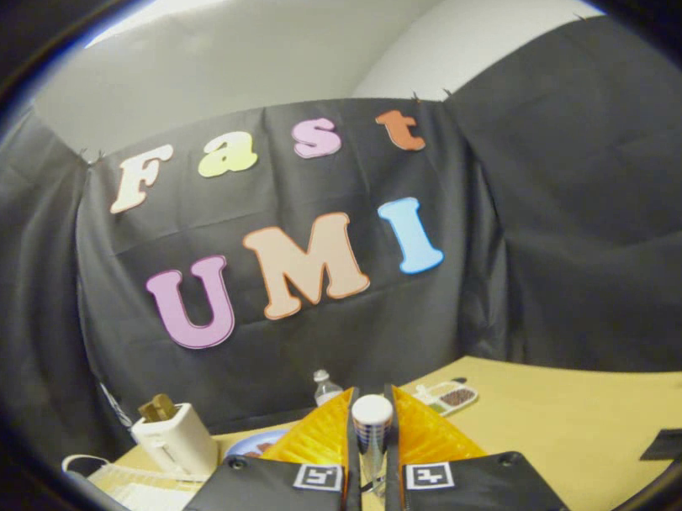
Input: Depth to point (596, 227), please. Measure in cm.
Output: Roughly 62.3 centimeters from the viewpoint.
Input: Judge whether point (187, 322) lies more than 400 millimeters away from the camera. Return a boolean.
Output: true
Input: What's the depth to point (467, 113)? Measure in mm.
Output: That's 1127 millimeters.
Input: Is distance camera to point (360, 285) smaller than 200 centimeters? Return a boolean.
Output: true
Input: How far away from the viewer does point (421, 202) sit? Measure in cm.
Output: About 104.2 centimeters from the camera.
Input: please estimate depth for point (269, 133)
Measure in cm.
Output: Estimated at 99.6 centimeters.
